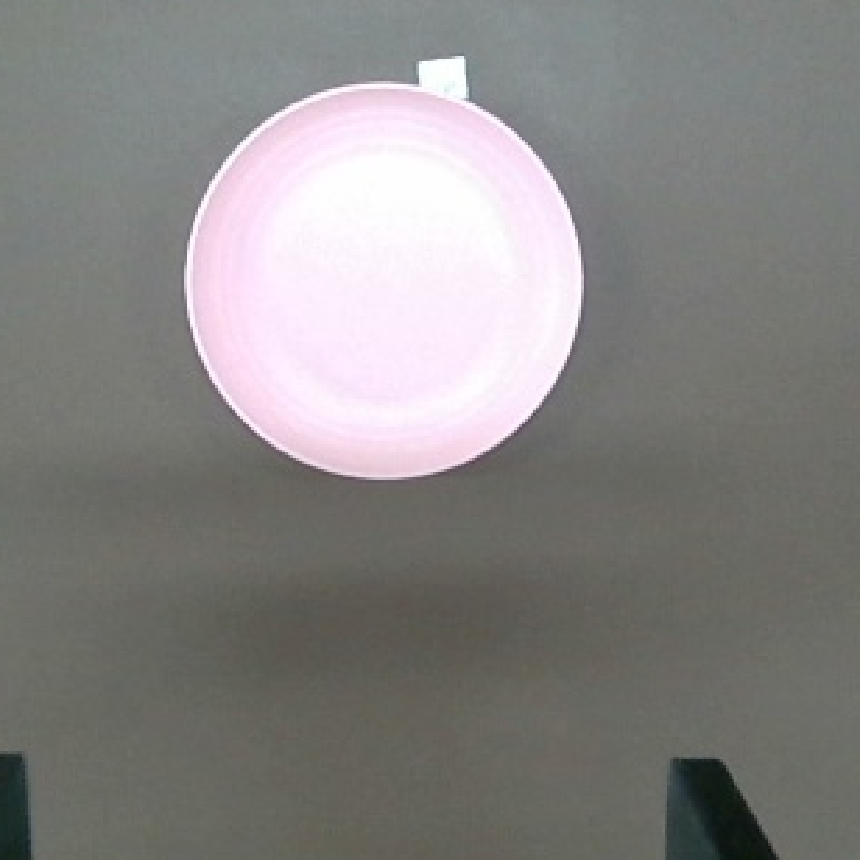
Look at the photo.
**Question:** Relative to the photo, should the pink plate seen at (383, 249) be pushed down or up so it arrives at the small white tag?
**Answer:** up

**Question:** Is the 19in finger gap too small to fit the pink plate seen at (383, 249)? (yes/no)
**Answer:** No.

